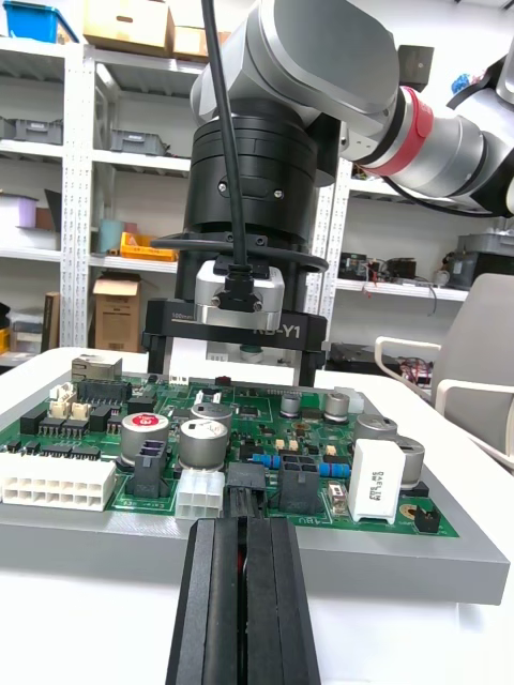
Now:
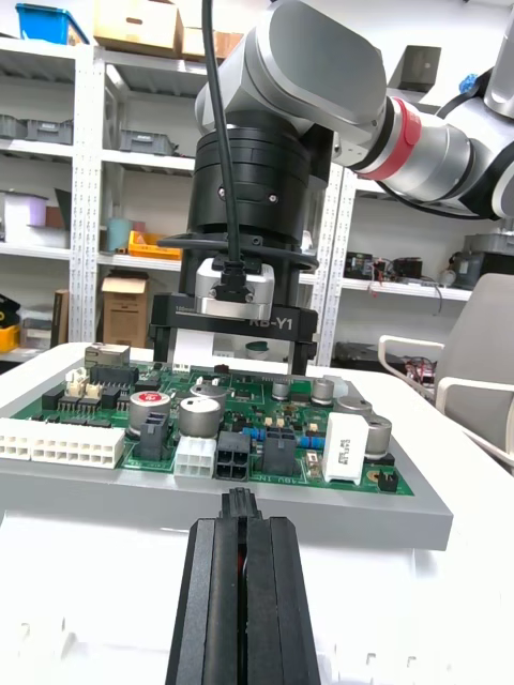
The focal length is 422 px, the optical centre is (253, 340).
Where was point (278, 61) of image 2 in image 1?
[284, 42]
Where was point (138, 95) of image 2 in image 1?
[129, 95]
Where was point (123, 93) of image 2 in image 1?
[114, 93]
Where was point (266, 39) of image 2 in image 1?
[270, 18]
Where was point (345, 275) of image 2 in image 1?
[339, 276]
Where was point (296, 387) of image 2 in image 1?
[306, 402]
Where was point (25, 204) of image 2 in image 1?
[14, 206]
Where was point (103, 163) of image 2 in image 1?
[94, 163]
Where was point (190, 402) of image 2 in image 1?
[191, 426]
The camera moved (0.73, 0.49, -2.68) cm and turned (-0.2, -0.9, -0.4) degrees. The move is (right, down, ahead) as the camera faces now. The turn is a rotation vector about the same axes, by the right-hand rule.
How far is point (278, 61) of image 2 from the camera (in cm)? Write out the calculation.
In image 1: (284, 42)
Lens distortion: too large to triangulate
Estimated depth ~ 27.8 cm
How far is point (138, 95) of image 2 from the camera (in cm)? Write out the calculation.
In image 1: (129, 95)
Lens distortion: small
Without the rotation = (129, 95) rotated by (0.2, 0.9, 0.4) degrees = (138, 93)
Parallax in y = 93 - 95 = -2 px, too small to triangulate
Estimated depth ~ 266.7 cm
